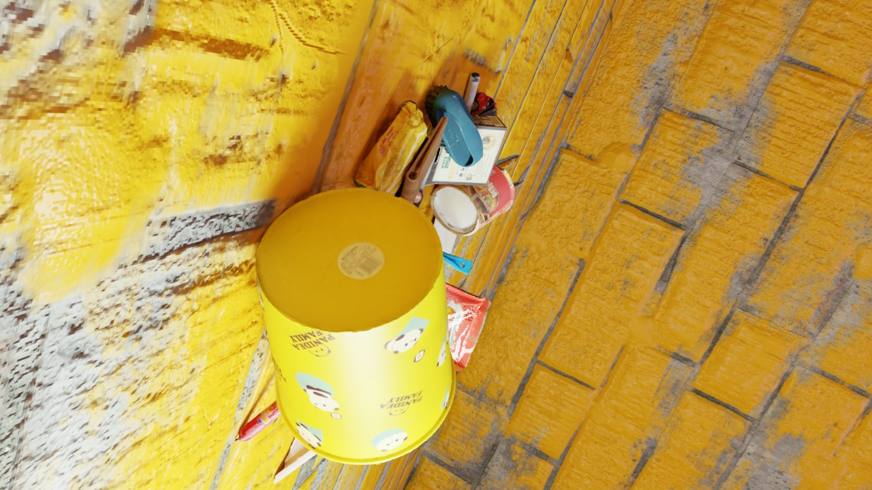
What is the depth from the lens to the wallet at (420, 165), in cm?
87.8
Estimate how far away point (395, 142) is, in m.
0.784
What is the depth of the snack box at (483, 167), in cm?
102.0
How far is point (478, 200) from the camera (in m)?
1.120
